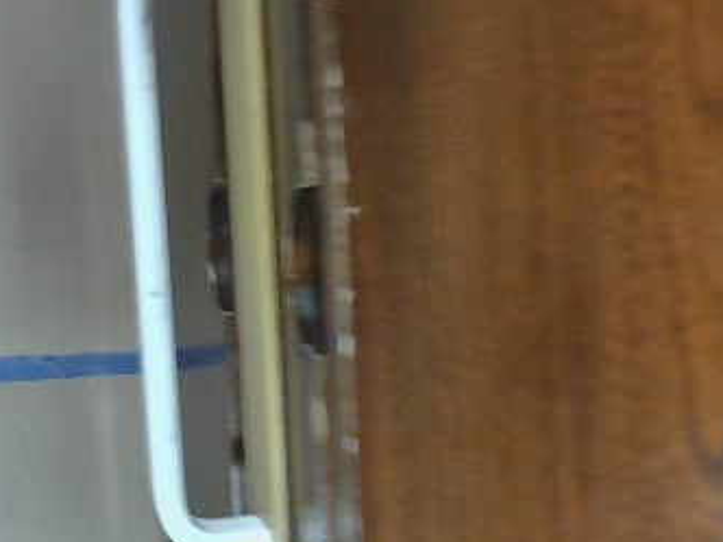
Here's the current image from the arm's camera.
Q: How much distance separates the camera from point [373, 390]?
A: 23 cm
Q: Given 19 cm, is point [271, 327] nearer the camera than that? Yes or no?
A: No
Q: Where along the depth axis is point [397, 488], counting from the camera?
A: 23 cm
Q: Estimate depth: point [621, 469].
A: 26 cm
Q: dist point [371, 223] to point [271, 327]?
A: 4 cm
